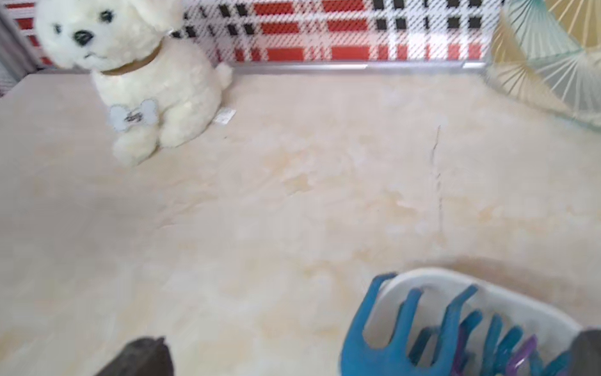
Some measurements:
In three-dimensional space, how far apart are the spot at (22, 210) and the spot at (498, 250) in inches? Roughly is fine.

23in

Find the depth of the spot at (435, 70). Answer in inches. Roughly is fine.

23in

distance from camera to the spot at (422, 359) in inches? Roughly is fine.

13in

Is the spot at (498, 250) further away from the camera than the spot at (277, 36)? Return a boolean.

False

How far back from the lens is the spot at (112, 212) in inches? Roughly is fine.

22in

What's the depth to the spot at (22, 210) in inches? Roughly is fine.

24in

how far is it the spot at (277, 36) to the spot at (13, 54)
Answer in inches. Roughly is fine.

21in

